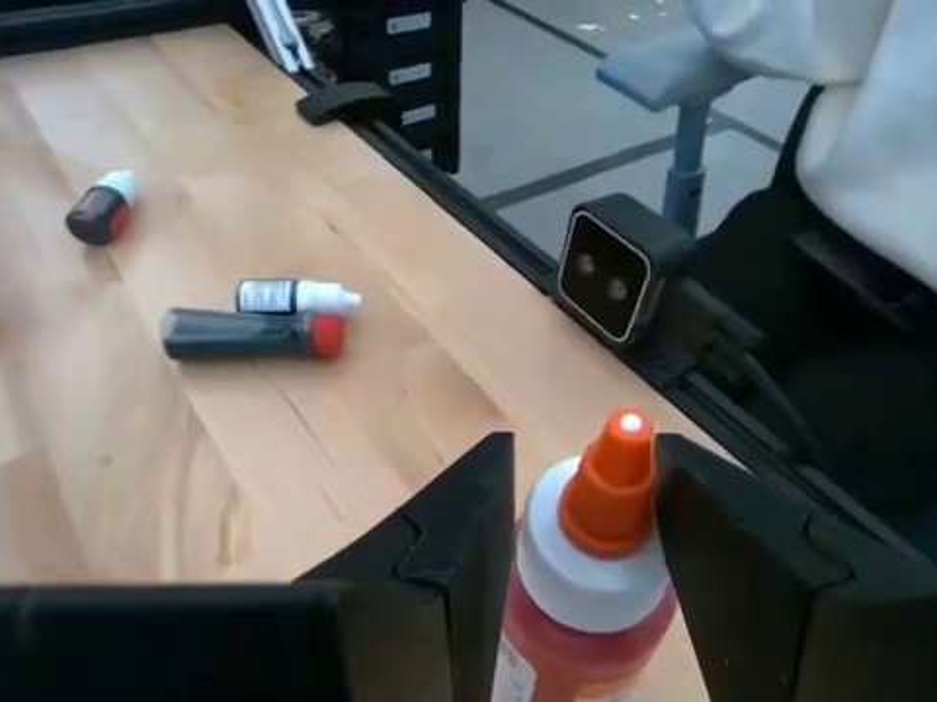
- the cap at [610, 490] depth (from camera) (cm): 10.0
